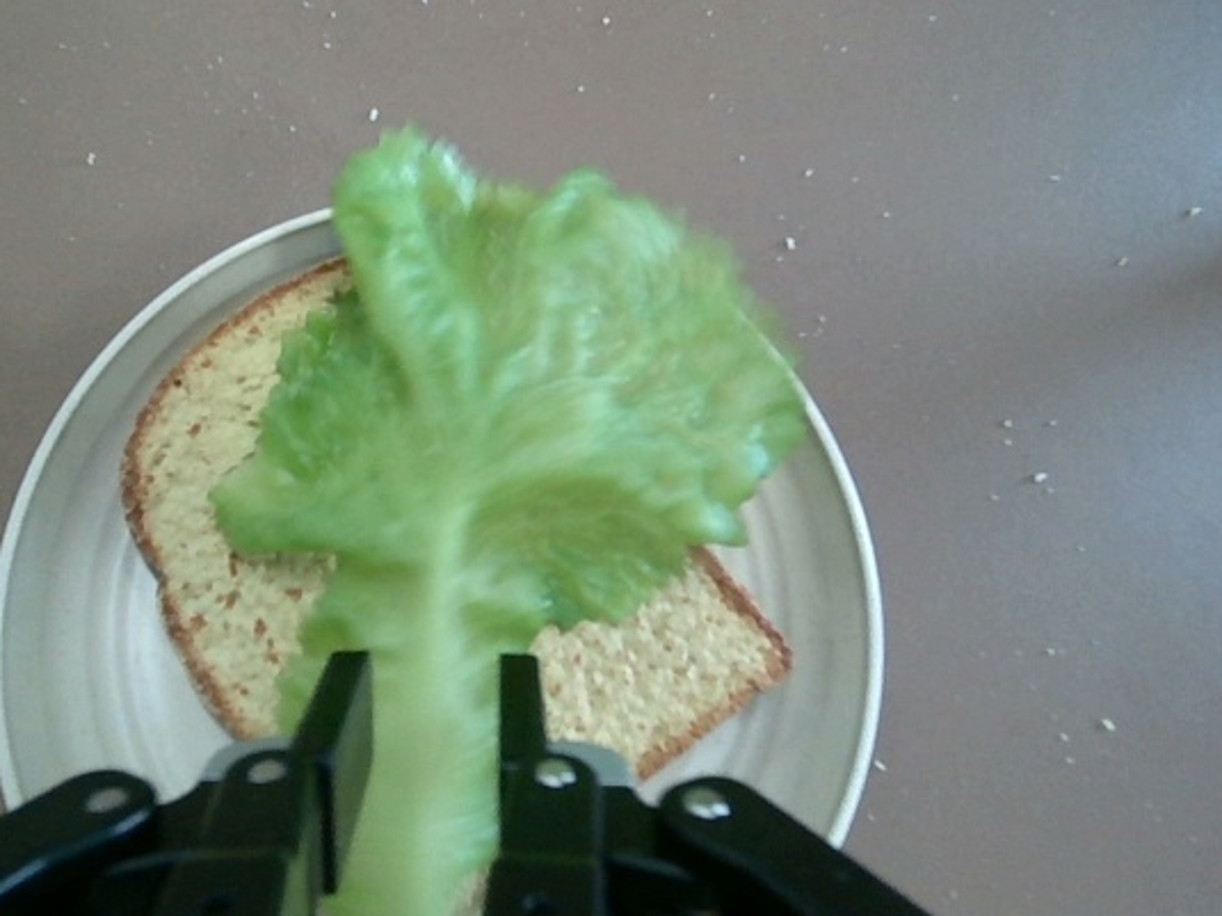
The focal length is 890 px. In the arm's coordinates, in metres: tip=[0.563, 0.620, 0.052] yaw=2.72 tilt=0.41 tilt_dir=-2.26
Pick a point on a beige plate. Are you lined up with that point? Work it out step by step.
Beige plate: pixel (71, 611)
Spot straight below the gripper: (438, 709)
Gap right in the picture: about -0.079 m
Gap up in the picture: about 0.019 m
Picture right, in the arm's axes = (cos(yaw), sin(yaw)) = (cos(2.72), sin(2.72)) = (-0.912, 0.409)
Picture up, in the arm's axes = (-sin(yaw), cos(yaw)) = (-0.409, -0.912)
Move = gap right * picture right + gap up * picture up = -0.079 * (-0.912, 0.409) + 0.019 * (-0.409, -0.912) = (0.064, -0.050) m
Target = tip + move = (0.563, 0.620) + (0.064, -0.050) = (0.627, 0.570) m
Distance to move = sqrt(0.064^2 + (-0.050)^2) = 0.081 m
Lined up (within 0.02 m)? 0.081 >= 0.02, so no
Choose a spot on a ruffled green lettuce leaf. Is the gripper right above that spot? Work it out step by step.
Ruffled green lettuce leaf: pixel (515, 428)
Spot straight below the gripper: (438, 709)
Gap right in the picture: about 0.014 m
Gap up in the picture: about 0.054 m
Picture right, in the arm's axes = (cos(yaw), sin(yaw)) = (cos(2.72), sin(2.72)) = (-0.912, 0.409)
Picture up, in the arm's axes = (-sin(yaw), cos(yaw)) = (-0.409, -0.912)
Move = gap right * picture right + gap up * picture up = 0.014 * (-0.912, 0.409) + 0.054 * (-0.409, -0.912) = (-0.035, -0.044) m
Target = tip + move = (0.563, 0.620) + (-0.035, -0.044) = (0.528, 0.576) m
Distance to move = sqrt((-0.035)^2 + (-0.044)^2) = 0.056 m
Lined up (within 0.02 m)? 0.056 >= 0.02, so no
